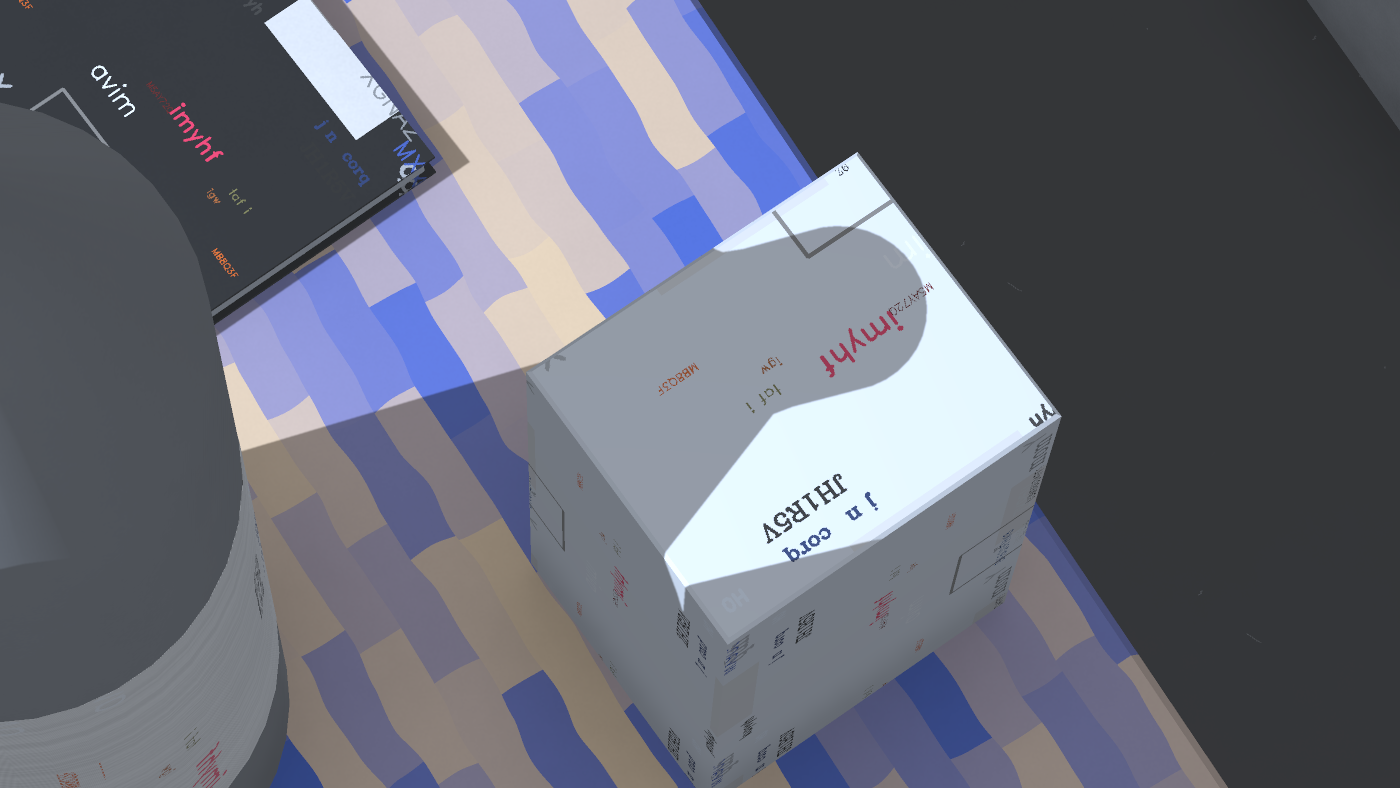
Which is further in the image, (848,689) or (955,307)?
(848,689)

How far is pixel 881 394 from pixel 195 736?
146 mm

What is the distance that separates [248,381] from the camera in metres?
1.044

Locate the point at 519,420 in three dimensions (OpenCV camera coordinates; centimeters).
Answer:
(-3.9, 0.6, 104.3)

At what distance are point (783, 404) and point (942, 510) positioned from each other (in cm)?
3.7

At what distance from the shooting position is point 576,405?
90.9 cm

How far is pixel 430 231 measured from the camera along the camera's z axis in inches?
41.59

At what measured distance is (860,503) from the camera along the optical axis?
0.904m

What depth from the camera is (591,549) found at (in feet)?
3.152

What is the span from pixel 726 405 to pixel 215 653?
0.106 m

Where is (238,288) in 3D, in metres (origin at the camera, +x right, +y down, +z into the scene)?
(-0.099, -0.023, 1.041)

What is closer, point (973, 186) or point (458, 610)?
point (458, 610)

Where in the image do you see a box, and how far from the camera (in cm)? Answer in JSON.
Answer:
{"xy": [783, 475], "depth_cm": 90.6}

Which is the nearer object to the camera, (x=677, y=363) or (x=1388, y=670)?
(x=677, y=363)

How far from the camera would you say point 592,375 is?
35.87 inches

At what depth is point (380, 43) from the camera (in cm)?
107.0

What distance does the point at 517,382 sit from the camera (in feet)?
3.431

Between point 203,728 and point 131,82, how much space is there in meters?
0.188
